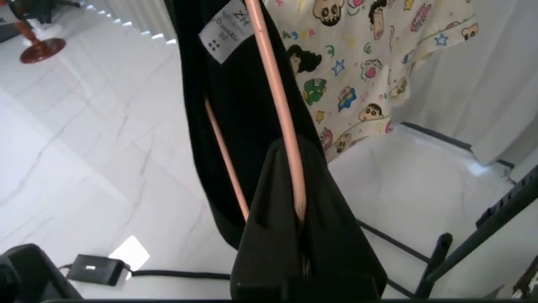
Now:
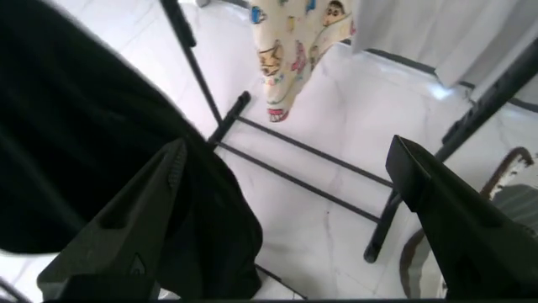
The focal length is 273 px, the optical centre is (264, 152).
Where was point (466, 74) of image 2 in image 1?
[504, 154]
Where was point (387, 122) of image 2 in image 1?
[423, 195]
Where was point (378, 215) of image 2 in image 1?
[412, 291]
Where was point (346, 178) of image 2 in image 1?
[380, 248]
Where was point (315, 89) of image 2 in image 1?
[351, 157]
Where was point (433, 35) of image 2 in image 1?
[467, 116]
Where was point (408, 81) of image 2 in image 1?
[443, 155]
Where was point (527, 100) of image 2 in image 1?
out of view
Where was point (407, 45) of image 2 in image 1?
[441, 122]
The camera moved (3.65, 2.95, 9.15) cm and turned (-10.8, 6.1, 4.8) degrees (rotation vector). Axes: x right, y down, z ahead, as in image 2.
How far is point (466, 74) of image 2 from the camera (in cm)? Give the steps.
In image 1: (504, 154)
Lens distortion: too large to triangulate
Depth by eye ≈ 103.9 cm
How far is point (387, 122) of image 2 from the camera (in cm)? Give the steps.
In image 1: (423, 195)
Lens distortion: small
With the camera's turn undone = (423, 195) rotated by (10.8, -6.1, -4.8) degrees = (386, 131)
Parallax in y = 131 - 122 = 9 px, too small to triangulate
Depth by eye ≈ 109.0 cm
